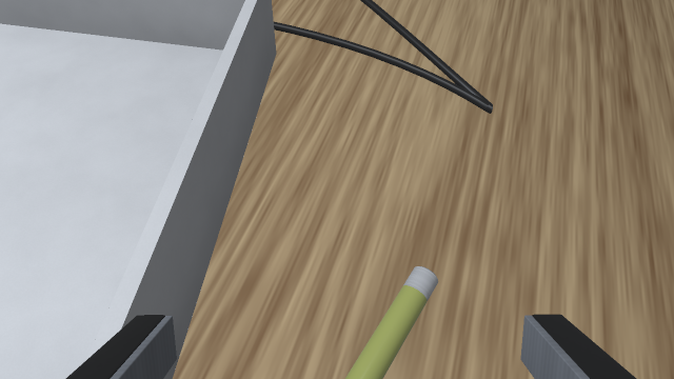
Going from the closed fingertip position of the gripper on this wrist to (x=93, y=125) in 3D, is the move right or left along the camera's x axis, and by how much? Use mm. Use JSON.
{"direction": "left", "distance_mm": 177}

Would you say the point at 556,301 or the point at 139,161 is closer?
the point at 556,301

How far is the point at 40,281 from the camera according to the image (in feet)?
0.71

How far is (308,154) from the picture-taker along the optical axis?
27.9 cm

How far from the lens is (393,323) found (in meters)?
0.20

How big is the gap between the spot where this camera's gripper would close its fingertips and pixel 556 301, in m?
0.18

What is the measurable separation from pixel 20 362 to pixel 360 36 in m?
0.33

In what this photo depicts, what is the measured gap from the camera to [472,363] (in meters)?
0.21

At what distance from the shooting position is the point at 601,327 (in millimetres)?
221

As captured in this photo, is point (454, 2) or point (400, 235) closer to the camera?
point (400, 235)

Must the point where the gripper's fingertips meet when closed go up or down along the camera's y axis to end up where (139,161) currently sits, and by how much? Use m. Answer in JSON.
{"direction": "up", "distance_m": 0.057}

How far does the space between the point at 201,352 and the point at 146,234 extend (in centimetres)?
7.8

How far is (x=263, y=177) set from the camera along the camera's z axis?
10.49 inches

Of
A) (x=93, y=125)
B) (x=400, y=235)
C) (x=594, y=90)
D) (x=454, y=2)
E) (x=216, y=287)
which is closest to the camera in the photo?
(x=216, y=287)

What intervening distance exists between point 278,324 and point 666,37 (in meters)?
0.45

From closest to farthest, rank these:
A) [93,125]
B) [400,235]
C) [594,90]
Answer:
[400,235] < [93,125] < [594,90]

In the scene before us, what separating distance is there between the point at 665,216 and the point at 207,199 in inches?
11.71

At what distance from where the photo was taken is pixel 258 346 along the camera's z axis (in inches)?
8.13

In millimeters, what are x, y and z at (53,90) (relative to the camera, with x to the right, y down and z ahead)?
(-215, -76, 297)

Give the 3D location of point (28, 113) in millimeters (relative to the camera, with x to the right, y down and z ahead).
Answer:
(-223, -55, 283)

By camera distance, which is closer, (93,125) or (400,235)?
(400,235)

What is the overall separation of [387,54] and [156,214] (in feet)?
0.79

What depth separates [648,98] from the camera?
0.33m

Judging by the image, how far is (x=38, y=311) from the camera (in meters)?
0.21

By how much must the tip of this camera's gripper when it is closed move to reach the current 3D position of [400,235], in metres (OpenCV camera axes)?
(0.038, -0.009, 0.147)

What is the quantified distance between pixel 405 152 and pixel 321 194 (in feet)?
0.23

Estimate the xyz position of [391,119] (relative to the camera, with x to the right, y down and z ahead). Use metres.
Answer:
(0.042, -0.054, 0.302)
